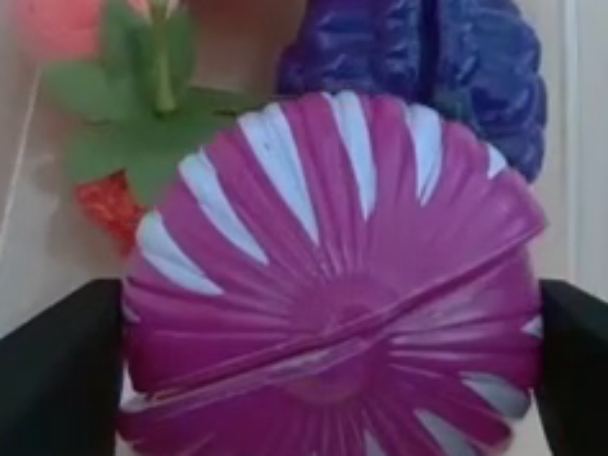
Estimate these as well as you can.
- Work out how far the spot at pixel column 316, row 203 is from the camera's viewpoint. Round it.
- 4 in
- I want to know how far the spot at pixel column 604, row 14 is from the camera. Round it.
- 9 in
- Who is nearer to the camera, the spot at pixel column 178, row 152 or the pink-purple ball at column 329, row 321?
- The pink-purple ball at column 329, row 321
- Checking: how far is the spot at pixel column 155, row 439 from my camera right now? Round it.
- 4 in
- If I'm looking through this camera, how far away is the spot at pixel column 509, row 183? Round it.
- 4 in
